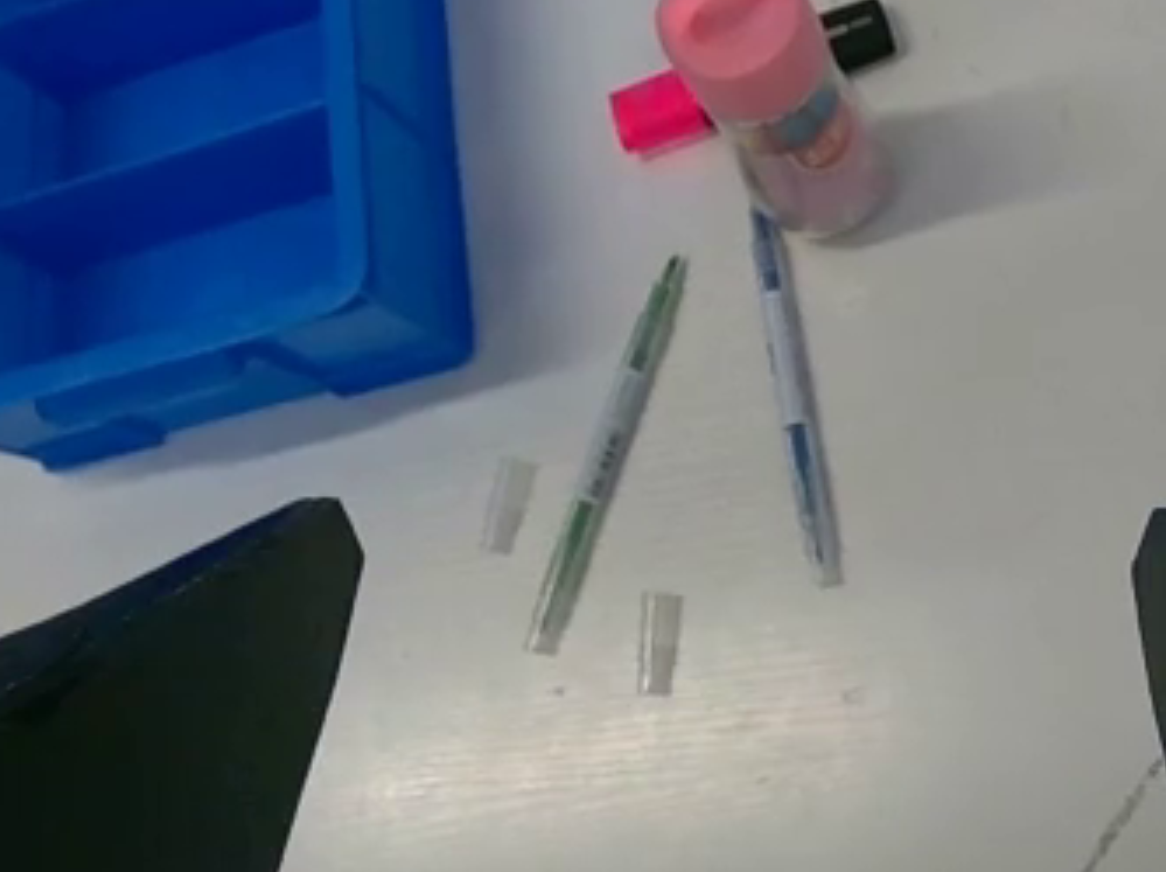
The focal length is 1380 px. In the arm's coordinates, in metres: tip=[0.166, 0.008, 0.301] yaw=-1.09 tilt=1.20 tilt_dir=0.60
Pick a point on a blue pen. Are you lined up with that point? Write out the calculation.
Blue pen: pixel (786, 355)
Where the gripper would land if lowered straight down: (1049, 714)
Gap right in the picture ≈ -0.082 m
Gap up in the picture ≈ 0.119 m
Picture right, in the arm's axes = (cos(yaw), sin(yaw)) = (cos(-1.09), sin(-1.09)) = (0.462, -0.887)
Picture up, in the arm's axes = (-sin(yaw), cos(yaw)) = (0.887, 0.462)
Move = gap right × picture right + gap up × picture up = -0.082 × (0.462, -0.887) + 0.119 × (0.887, 0.462) = (0.068, 0.128) m
Goal = tip + move = (0.166, 0.008) + (0.068, 0.128) = (0.234, 0.136) m
Length of the move = √(0.068² + 0.128²) = 0.145 m
Lined up (within 0.02 m)? 0.145 ≥ 0.02, so no
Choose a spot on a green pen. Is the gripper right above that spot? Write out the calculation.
Green pen: pixel (600, 474)
Where the gripper would land if lowered straight down: (1049, 714)
Gap right in the picture ≈ -0.148 m
Gap up in the picture ≈ 0.082 m
Picture right, in the arm's axes = (cos(yaw), sin(yaw)) = (cos(-1.09), sin(-1.09)) = (0.462, -0.887)
Picture up, in the arm's axes = (-sin(yaw), cos(yaw)) = (0.887, 0.462)
Move = gap right × picture right + gap up × picture up = -0.148 × (0.462, -0.887) + 0.082 × (0.887, 0.462) = (0.004, 0.169) m
Goal = tip + move = (0.166, 0.008) + (0.004, 0.169) = (0.170, 0.177) m
Length of the move = √(0.004² + 0.169²) = 0.169 m
Lined up (within 0.02 m)? 0.169 ≥ 0.02, so no
